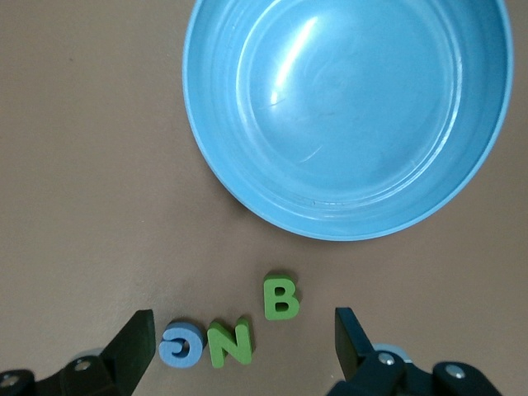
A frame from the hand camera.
Compared with the fingertips, the green letter at (281, 303) sits off to the side by 0.023 m to the right.
Pointing the fingers straight at the blue plate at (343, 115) calls for a shift of 0.063 m to the right and 0.109 m up.
Along where the gripper points, the separation between its tips and the green letter at (281, 303) is 0.068 m.
Ignoring sideways offset, the blue plate is ahead of the fingertips along the approach axis by 0.062 m.
